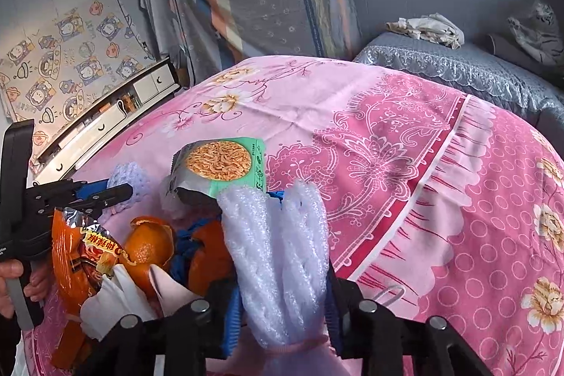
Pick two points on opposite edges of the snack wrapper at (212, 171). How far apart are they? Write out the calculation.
Actual size ≈ 6.6 cm
Edges: (171, 175), (264, 167)
Size in pixels = √((264 - 171)² + (175 - 167)²) = 93 px
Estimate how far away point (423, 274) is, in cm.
12.7
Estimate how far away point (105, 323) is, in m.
0.102
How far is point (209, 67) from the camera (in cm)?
197.4
